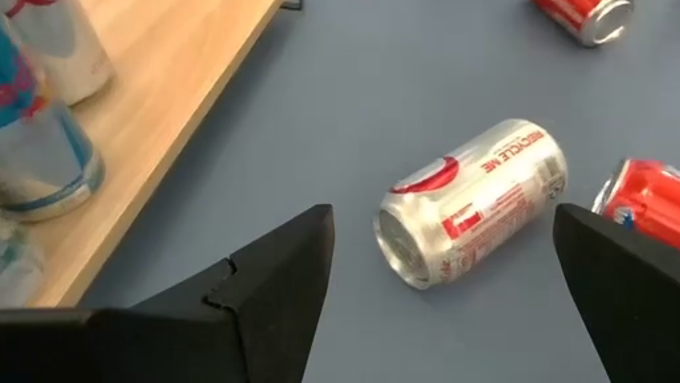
By how much should the gripper move forward to bring its tips level with the silver canned beverage at [40, 166]? A rough figure will do.
9 centimetres forward.

Tell me if the silver canned beverage at [40, 166] is further right than the fingers. Yes or no?
No

How far does the TCP still need to travel forward to reach the level of the silver-red can at [455, 210]? A rough figure will do.
Close to 11 centimetres.

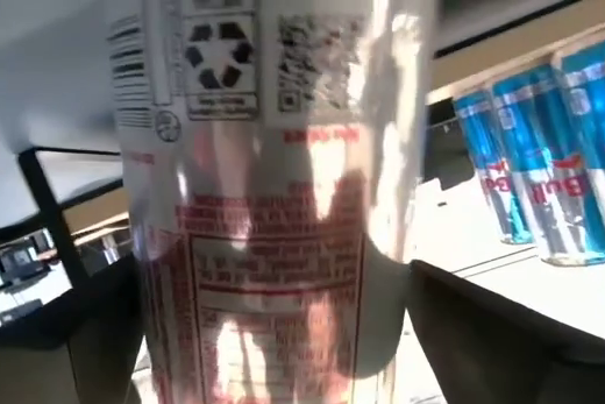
By how much should the gripper move forward to bring its tips level with the blue-tabbed can at [590, 65]? A rough figure will do.
10 centimetres forward.

Tell me if the blue-tabbed can at [590, 65] is further right than the fingers. Yes or no?
Yes

